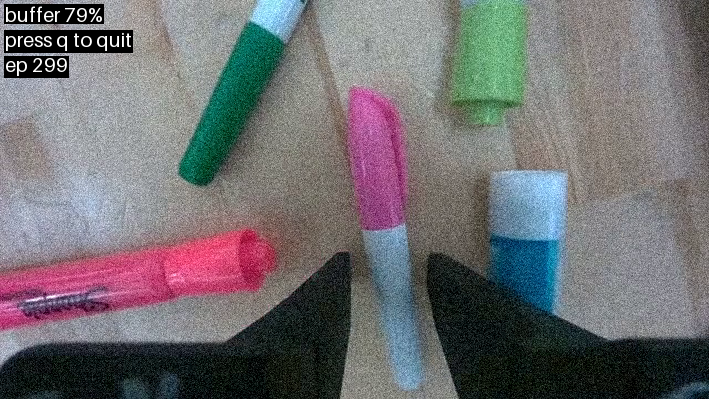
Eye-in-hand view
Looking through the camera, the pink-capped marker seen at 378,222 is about 9.0 cm away.
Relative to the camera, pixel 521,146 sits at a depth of 9.2 cm.
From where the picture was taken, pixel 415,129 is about 9.4 cm away.
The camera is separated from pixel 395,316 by 9.6 cm.
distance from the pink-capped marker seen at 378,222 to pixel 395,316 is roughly 2.7 cm
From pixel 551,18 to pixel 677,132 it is 4.2 cm.
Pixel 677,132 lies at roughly 8.8 cm from the camera.
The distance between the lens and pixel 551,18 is 8.7 cm.
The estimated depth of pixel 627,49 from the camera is 8.7 cm.
